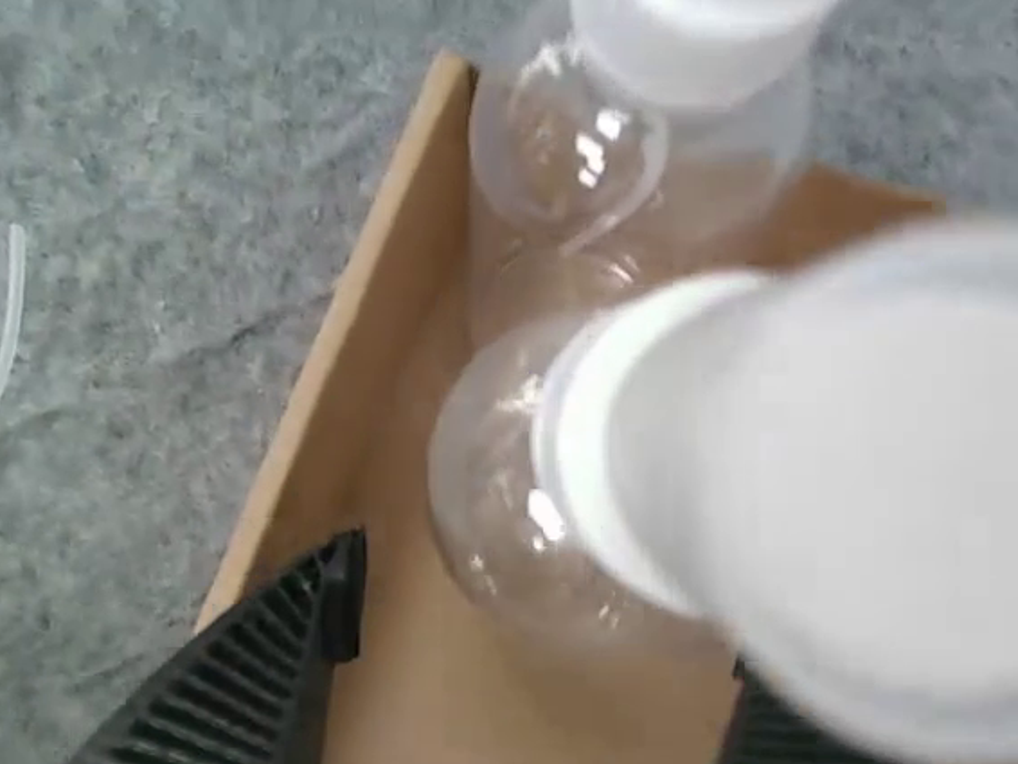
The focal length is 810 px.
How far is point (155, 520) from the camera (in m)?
0.175
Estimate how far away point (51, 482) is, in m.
0.176
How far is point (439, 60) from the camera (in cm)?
14.3
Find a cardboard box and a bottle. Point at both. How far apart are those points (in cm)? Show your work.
Cardboard box: at (468, 754), depth ≈ 16.3 cm
Bottle: at (641, 126), depth ≈ 9.0 cm
Gap in the image plane ≈ 10.0 cm
Depth gap = 16.3 - 9.0 = 7.3 cm
Total distance = sqrt(gap in the image plane^2 + depth gap^2) = sqrt(10.0^2 + 7.3^2) = 12.4 cm
